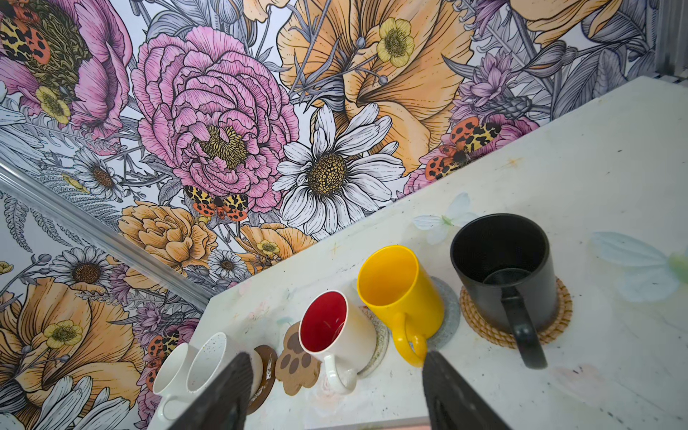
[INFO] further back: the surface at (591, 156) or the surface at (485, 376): surface at (591, 156)
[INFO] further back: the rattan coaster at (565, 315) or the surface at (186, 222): surface at (186, 222)
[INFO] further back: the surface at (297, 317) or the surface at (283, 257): surface at (283, 257)
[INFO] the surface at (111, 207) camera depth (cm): 64.5
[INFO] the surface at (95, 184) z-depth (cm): 60.1
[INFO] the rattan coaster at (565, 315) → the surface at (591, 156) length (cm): 23.8
